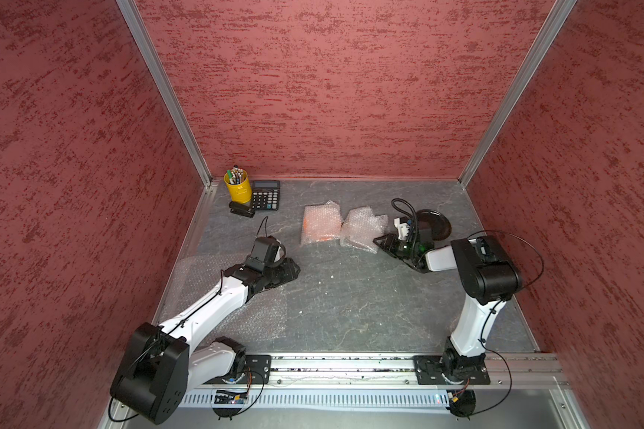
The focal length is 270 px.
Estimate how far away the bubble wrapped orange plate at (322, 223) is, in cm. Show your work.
Edges: (302, 223), (341, 223)
Actual size ≈ 15.1 cm
Apparent size = 341 - 302 = 39 px
Depth = focal length · actual size / apparent size = 270 · 15.1 / 39 = 104.5 cm
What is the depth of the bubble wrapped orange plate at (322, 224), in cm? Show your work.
Edges: (322, 203), (322, 246)
Actual size ≈ 17.3 cm
Apparent size = 246 - 203 = 43 px
Depth = focal length · actual size / apparent size = 270 · 17.3 / 43 = 108.6 cm
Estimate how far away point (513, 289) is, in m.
0.530
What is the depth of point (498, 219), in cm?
104.8
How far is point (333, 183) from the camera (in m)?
1.225
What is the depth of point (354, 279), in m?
0.936
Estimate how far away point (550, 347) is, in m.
0.804
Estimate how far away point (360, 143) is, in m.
1.105
